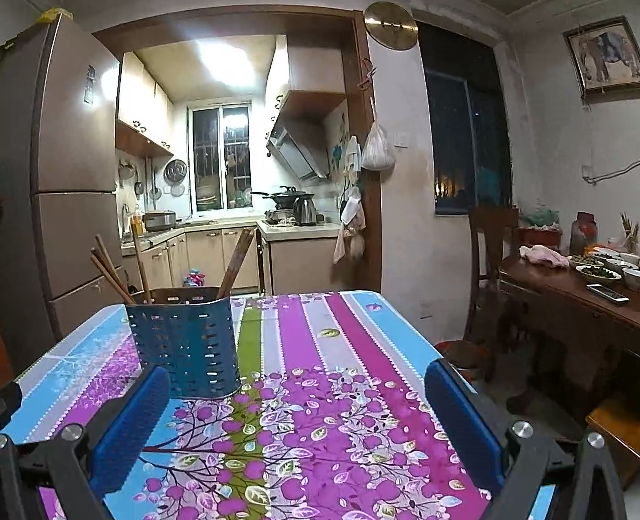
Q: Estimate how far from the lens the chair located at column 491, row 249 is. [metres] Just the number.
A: 1.781
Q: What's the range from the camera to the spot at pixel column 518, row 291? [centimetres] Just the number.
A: 89.2
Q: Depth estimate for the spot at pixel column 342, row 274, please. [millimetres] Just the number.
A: 1932
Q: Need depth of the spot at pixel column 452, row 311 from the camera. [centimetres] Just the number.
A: 186.0
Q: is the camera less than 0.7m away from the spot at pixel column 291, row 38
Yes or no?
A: No.
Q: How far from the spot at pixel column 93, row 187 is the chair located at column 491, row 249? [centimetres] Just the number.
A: 219.0
